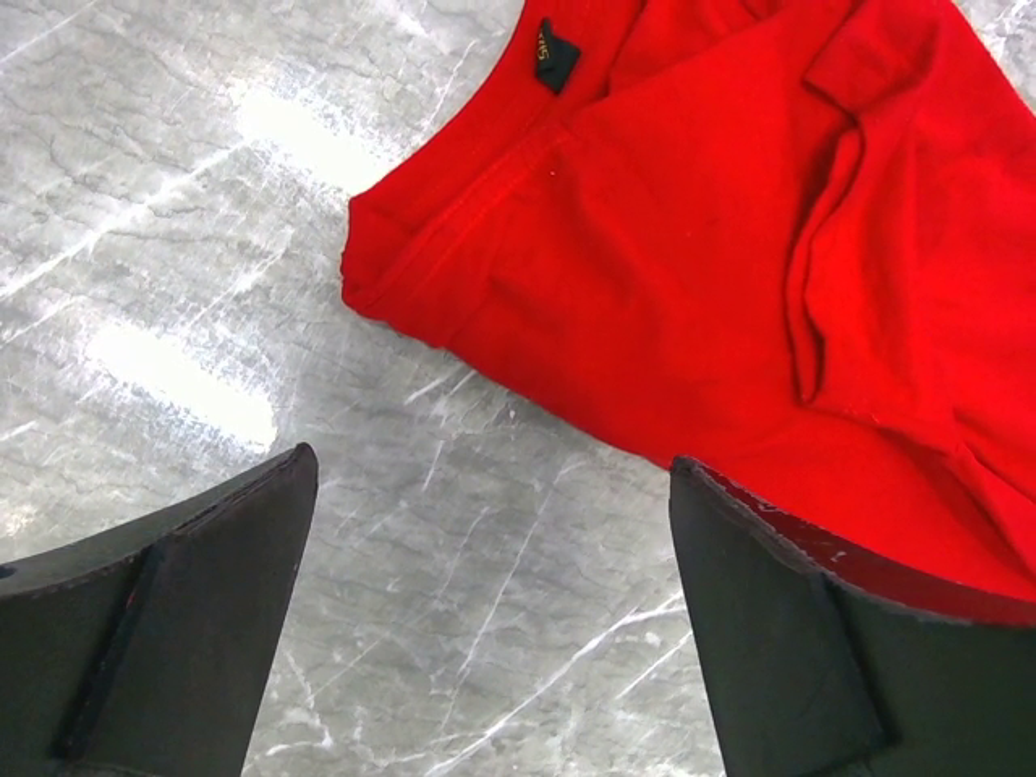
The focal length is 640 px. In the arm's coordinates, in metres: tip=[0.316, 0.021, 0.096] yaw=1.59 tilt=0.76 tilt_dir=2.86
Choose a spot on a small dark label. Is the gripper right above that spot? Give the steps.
Small dark label: pixel (556, 57)
Spot straight below the gripper: (439, 405)
Gap right in the image ≈ 0.038 m
Gap up in the image ≈ 0.117 m
Image right, in the arm's axes = (cos(yaw), sin(yaw)) = (cos(1.59), sin(1.59)) = (-0.019, 1.000)
Image up, in the arm's axes = (-sin(yaw), cos(yaw)) = (-1.000, -0.019)
Move = gap right · image right + gap up · image up = 0.038 · (-0.019, 1.000) + 0.117 · (-1.000, -0.019) = (-0.118, 0.036) m
Goal = tip + move = (0.316, 0.021) + (-0.118, 0.036) = (0.198, 0.057) m
Distance to move = √((-0.118)² + 0.036²) = 0.123 m
Lined up (within 0.02 m)? 0.123 ≥ 0.02, so no
